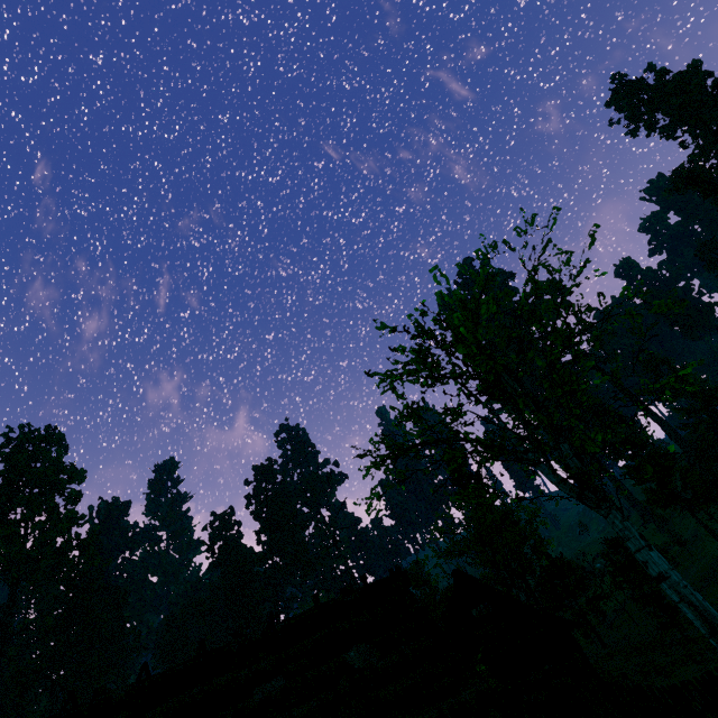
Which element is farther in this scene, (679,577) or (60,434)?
(60,434)

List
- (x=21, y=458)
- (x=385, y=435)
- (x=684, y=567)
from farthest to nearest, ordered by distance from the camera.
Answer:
(x=21, y=458)
(x=684, y=567)
(x=385, y=435)

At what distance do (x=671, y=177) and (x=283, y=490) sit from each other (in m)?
82.5

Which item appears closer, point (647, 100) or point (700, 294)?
point (647, 100)

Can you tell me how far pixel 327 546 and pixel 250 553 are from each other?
539 inches

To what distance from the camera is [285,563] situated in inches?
2522

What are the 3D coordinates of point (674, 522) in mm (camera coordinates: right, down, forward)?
(48630, 25136, 55281)

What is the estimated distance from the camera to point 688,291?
3068 inches

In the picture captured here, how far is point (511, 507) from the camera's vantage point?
102 feet

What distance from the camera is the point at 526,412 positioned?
467 inches

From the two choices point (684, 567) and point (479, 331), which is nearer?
point (479, 331)

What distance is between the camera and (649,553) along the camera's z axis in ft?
33.7

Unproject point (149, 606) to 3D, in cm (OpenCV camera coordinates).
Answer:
(-4655, 5504, 7988)

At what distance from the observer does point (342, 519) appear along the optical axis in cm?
7775

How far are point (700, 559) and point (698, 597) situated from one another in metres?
41.6

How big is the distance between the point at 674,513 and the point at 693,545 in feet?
51.3

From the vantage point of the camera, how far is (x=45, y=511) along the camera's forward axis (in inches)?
2089

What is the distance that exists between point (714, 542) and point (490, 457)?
45121mm

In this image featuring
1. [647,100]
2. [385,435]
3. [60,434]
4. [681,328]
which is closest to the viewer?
[385,435]

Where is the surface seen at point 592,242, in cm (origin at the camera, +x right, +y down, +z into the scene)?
(820, -407, 1259)

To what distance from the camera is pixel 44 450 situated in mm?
58562

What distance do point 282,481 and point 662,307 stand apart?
71810 mm

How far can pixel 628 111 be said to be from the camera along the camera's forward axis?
5778 cm
